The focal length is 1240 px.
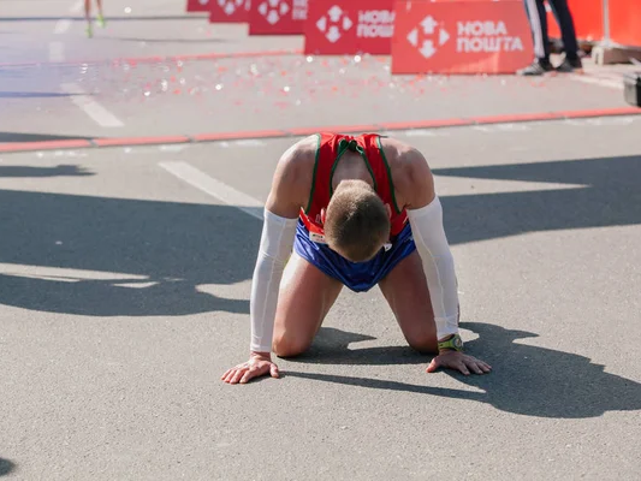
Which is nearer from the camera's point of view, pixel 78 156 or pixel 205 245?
pixel 205 245

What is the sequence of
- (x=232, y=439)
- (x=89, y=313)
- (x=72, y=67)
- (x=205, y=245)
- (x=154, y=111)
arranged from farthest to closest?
(x=72, y=67) > (x=154, y=111) > (x=205, y=245) > (x=89, y=313) > (x=232, y=439)

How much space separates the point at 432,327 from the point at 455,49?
954cm

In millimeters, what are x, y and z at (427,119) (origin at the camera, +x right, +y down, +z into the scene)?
(1025, -1158, 11875)

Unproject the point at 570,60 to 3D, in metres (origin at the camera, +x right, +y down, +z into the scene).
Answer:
(2.92, -2.10, 14.46)

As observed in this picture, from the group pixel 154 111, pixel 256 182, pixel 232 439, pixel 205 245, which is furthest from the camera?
pixel 154 111

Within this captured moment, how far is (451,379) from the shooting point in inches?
203

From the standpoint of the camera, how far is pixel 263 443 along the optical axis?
4.52 meters

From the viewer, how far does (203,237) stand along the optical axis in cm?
772

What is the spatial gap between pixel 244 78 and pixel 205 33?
6943mm

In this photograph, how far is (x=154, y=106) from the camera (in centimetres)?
1302

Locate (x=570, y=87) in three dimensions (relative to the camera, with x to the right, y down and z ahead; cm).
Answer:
(272, -167, 1347)

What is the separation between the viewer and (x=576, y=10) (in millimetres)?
15392

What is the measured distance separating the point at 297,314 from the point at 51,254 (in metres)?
2.43

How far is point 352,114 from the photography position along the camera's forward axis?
12.2m

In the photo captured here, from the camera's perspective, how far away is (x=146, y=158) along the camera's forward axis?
34.0 feet

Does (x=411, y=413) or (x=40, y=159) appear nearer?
(x=411, y=413)

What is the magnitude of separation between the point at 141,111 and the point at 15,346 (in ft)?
24.0

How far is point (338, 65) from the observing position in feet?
52.7

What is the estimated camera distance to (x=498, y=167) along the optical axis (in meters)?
9.75

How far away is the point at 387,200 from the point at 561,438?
1.19 meters

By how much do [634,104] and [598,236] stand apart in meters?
4.69

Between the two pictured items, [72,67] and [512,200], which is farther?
[72,67]
